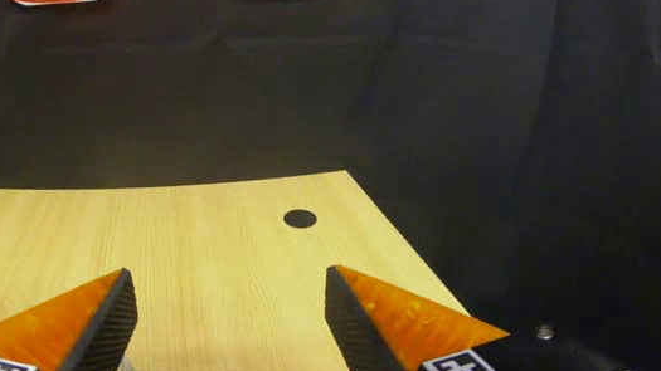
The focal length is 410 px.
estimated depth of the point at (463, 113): 77 cm
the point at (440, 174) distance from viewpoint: 84 cm
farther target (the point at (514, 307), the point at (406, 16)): the point at (514, 307)
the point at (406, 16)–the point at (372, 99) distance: 18 cm
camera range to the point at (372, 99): 71 cm
